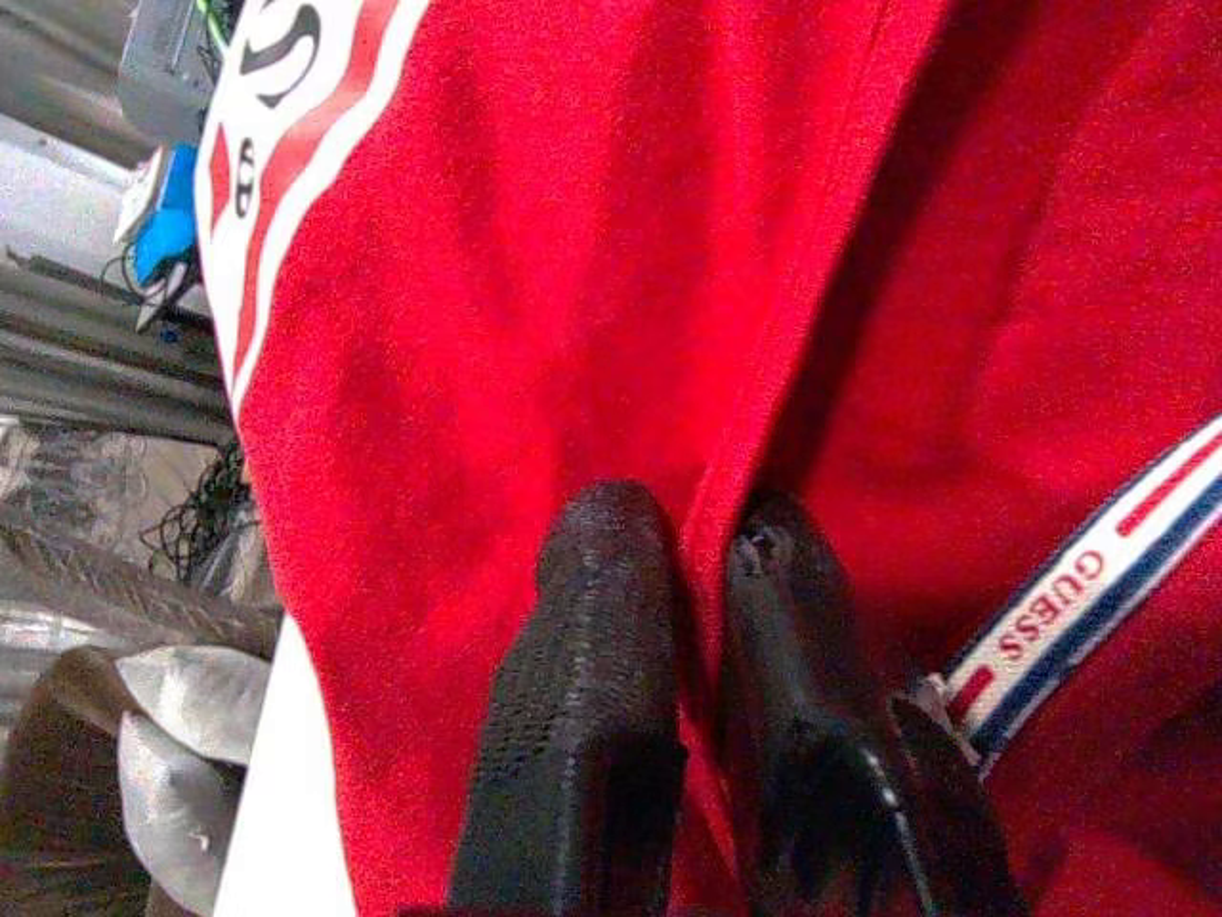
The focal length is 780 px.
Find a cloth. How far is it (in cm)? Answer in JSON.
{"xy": [417, 266], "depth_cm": 11.4}
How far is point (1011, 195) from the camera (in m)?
0.090
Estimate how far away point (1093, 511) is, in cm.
9.4
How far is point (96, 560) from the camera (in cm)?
99.8
